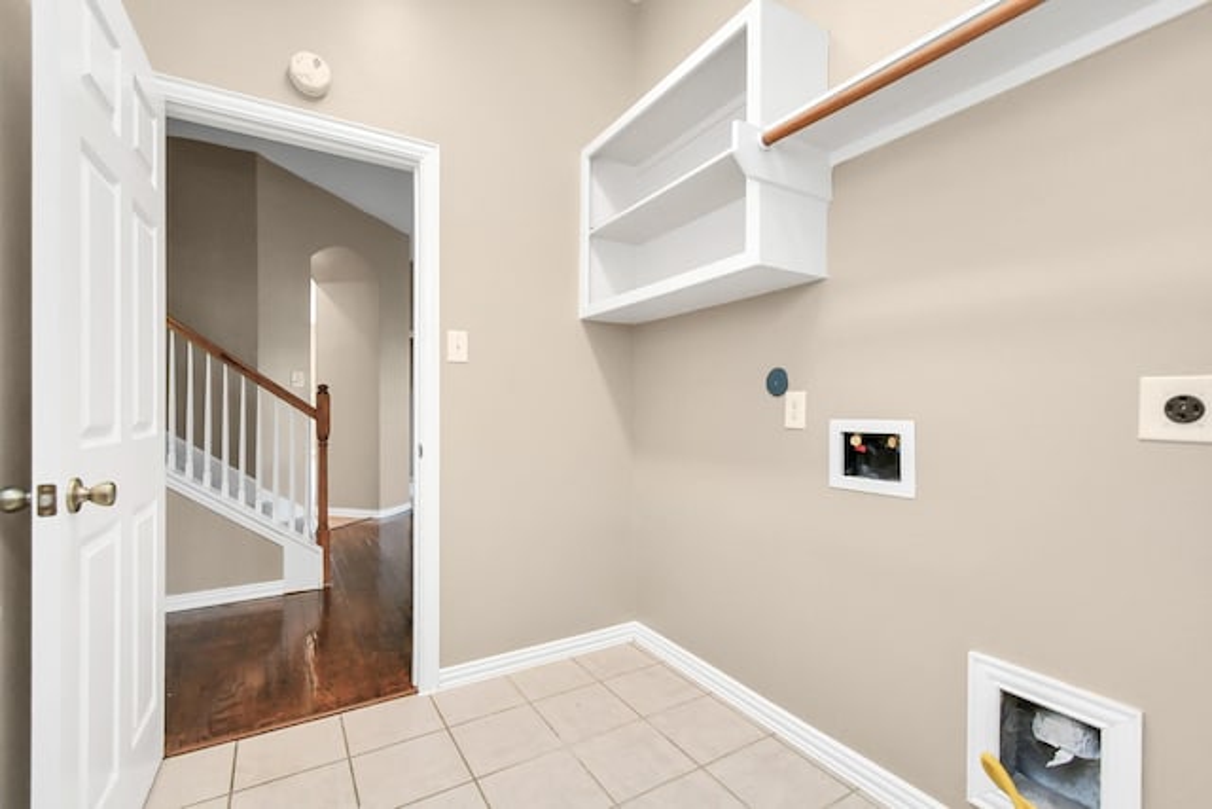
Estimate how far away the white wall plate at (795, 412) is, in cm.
174.7
